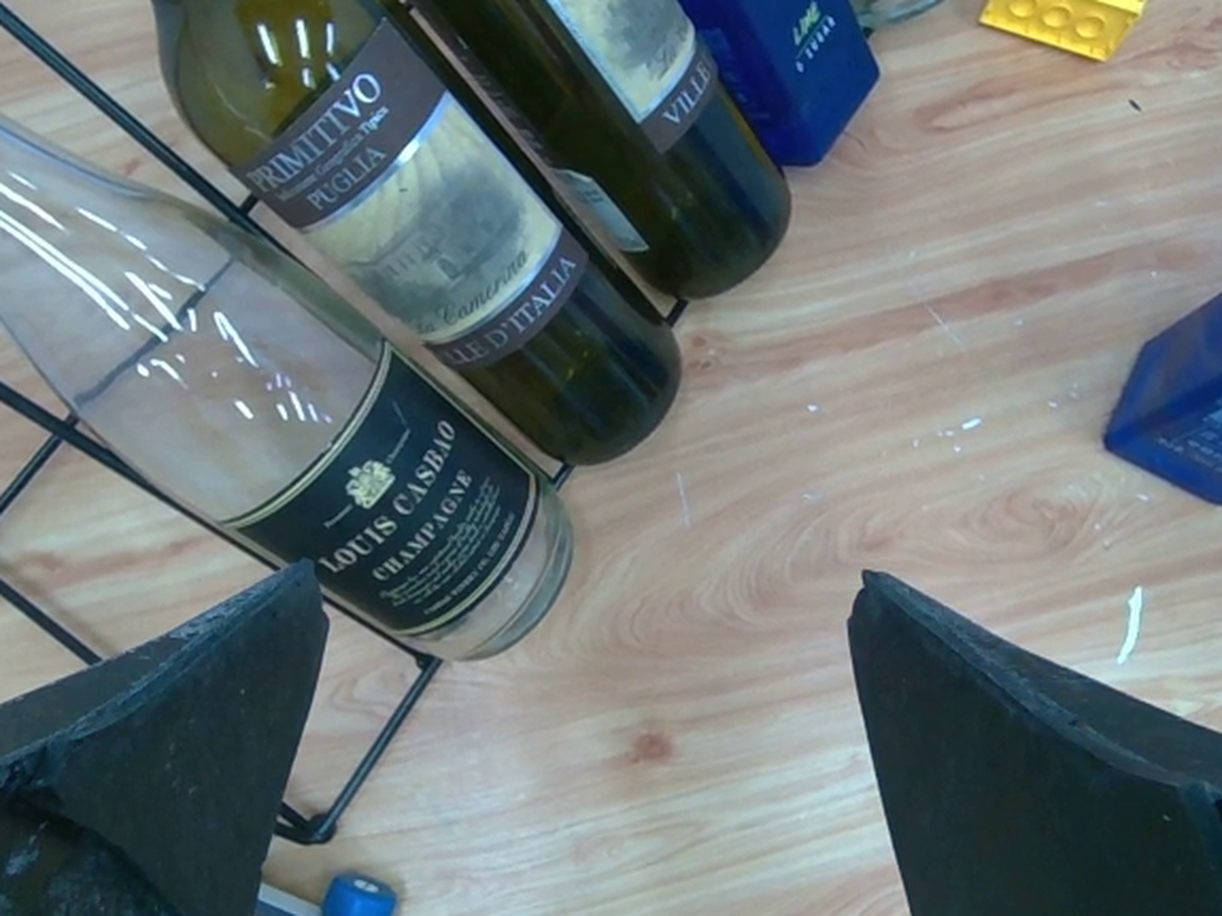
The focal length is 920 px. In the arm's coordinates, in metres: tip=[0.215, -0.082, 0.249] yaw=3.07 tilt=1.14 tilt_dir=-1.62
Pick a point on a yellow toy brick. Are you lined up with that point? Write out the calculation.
Yellow toy brick: at (1070, 1)
Going straight down, the gripper lands at: (607, 661)
Error right in the image ≈ 0.210 m
Error up in the image ≈ 0.298 m
Image right, in the arm's axes = (cos(yaw), sin(yaw)) = (cos(3.07), sin(3.07)) = (-0.997, 0.072)
Image up, in the arm's axes = (-sin(yaw), cos(yaw)) = (-0.072, -0.997)
Move = error right × image right + error up × image up = 0.210 × (-0.997, 0.072) + 0.298 × (-0.072, -0.997) = (-0.231, -0.282) m
Goal = tip + move = (0.215, -0.082) + (-0.231, -0.282) = (-0.016, -0.364) m
Distance to move = √((-0.231)² + (-0.282)²) = 0.365 m
Lined up (within 0.02 m)? 0.365 ≥ 0.02, so no
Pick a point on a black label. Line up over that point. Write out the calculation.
Black label: at (406, 511)
Going straight down, the gripper lands at: (607, 661)
Error right in the image ≈ -0.062 m
Error up in the image ≈ 0.040 m
Image right, in the arm's axes = (cos(yaw), sin(yaw)) = (cos(3.07), sin(3.07)) = (-0.997, 0.072)
Image up, in the arm's axes = (-sin(yaw), cos(yaw)) = (-0.072, -0.997)
Move = error right × image right + error up × image up = -0.062 × (-0.997, 0.072) + 0.040 × (-0.072, -0.997) = (0.059, -0.044) m
Goal = tip + move = (0.215, -0.082) + (0.059, -0.044) = (0.274, -0.126) m
Distance to move = √(0.059² + (-0.044)²) = 0.074 m
Lined up already (within 0.02 m)? 0.074 ≥ 0.02, so no
